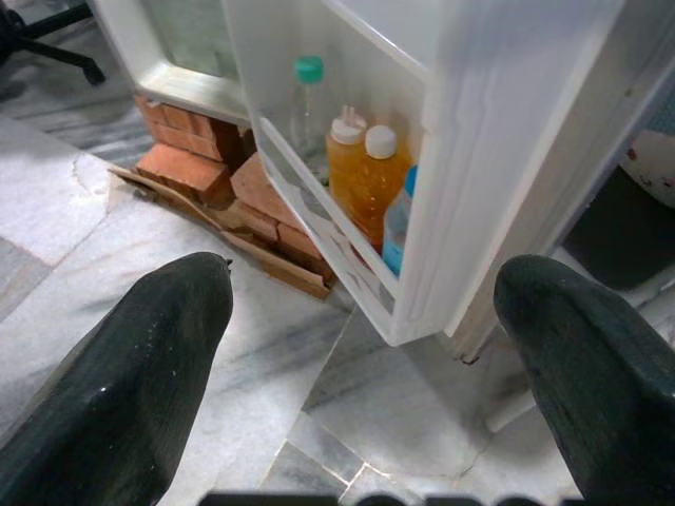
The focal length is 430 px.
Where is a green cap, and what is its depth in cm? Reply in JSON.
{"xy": [308, 65], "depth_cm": 44.7}
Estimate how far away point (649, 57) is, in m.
0.22
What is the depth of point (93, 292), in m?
0.89
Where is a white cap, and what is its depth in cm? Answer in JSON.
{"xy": [381, 137], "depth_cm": 40.5}
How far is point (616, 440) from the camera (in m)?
0.06
